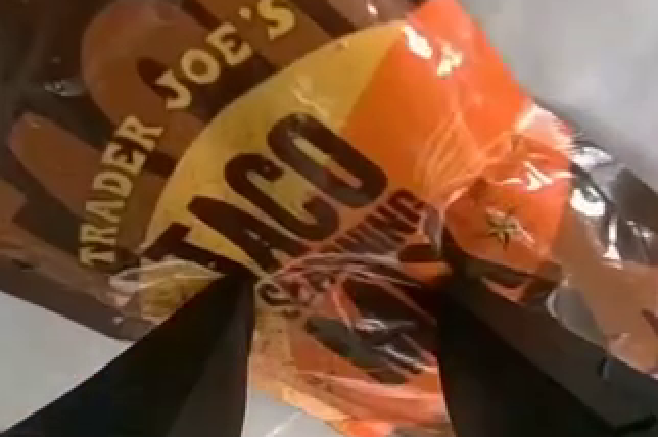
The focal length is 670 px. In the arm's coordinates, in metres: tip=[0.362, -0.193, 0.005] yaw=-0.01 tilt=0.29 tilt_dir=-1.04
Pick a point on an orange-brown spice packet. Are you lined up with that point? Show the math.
Orange-brown spice packet: at (295, 146)
Spot straight below the gripper: (349, 297)
Gap right in the image ~ -0.009 m
Gap up in the image ~ 0.028 m
Image right, in the arm's axes = (cos(yaw), sin(yaw)) = (cos(-0.01), sin(-0.01)) = (1.000, -0.010)
Image up, in the arm's axes = (-sin(yaw), cos(yaw)) = (0.010, 1.000)
Move = gap right * image right + gap up * image up = -0.009 * (1.000, -0.010) + 0.028 * (0.010, 1.000) = (-0.009, 0.028) m
Target = tip + move = (0.362, -0.193) + (-0.009, 0.028) = (0.353, -0.165) m
Length of the move = sqrt((-0.009)**2 + 0.028**2) = 0.029 m
Lined up (within 0.02 m)? 0.029 >= 0.02, so no
